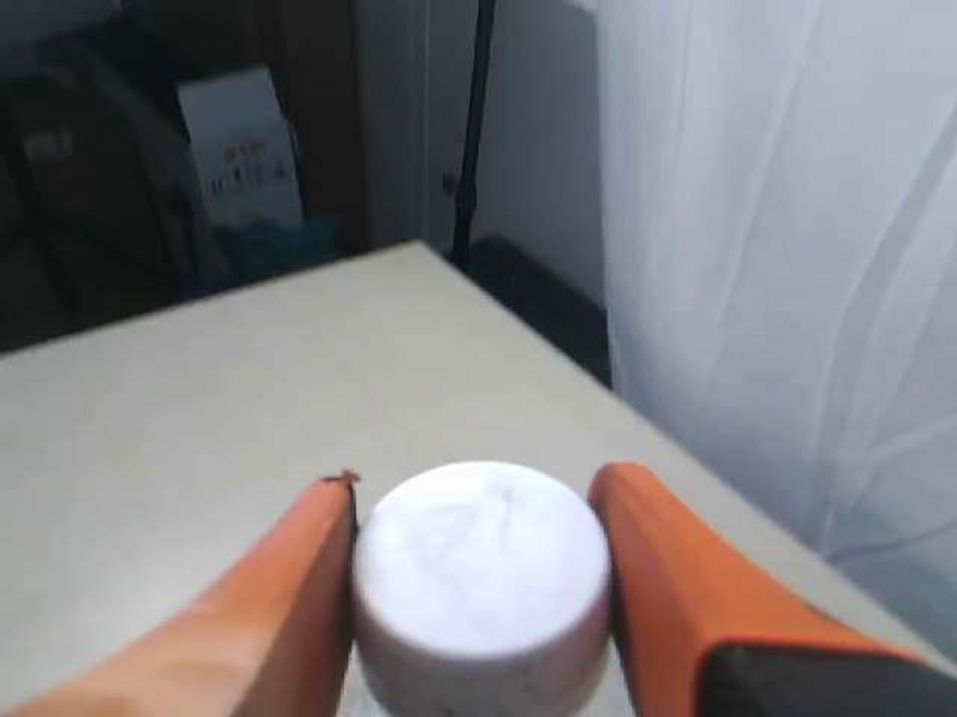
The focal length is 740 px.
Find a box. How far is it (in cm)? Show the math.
Location: (239, 150)
Opposite edges: (195, 165), (295, 142)
Span in pixels = √((295 − 195)² + (165 − 142)²) = 103 px
Physical span ≈ 21.4 cm
Distance = focal length × physical span ÷ span in pixels = 740 × 21.4 ÷ 103 = 153.7 cm
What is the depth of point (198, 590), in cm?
54.0
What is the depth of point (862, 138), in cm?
52.8
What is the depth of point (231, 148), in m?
1.491
